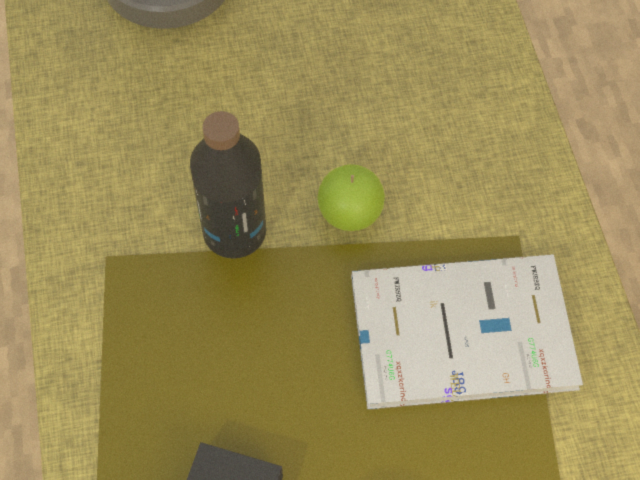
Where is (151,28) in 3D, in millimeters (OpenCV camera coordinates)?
(-181, -228, 1152)

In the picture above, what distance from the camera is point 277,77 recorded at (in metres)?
1.122

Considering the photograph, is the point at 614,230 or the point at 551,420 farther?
the point at 614,230

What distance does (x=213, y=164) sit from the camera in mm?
896

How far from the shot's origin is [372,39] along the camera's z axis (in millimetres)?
1146

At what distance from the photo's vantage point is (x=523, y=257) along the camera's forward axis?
1005 mm

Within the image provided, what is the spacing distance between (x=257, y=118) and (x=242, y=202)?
189 mm

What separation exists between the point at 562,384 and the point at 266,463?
0.888 feet

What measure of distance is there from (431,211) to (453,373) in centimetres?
17.6

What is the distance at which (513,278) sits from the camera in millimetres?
994

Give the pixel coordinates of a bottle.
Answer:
(228, 188)

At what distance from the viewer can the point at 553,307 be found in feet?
3.215

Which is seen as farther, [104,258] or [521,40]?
[521,40]

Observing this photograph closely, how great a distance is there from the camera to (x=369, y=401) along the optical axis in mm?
936

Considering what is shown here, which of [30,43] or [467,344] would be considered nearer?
[467,344]

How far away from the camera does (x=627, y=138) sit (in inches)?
77.47

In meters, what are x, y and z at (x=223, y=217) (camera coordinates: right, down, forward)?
(-0.086, -0.020, 0.948)

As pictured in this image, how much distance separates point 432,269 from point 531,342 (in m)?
0.113
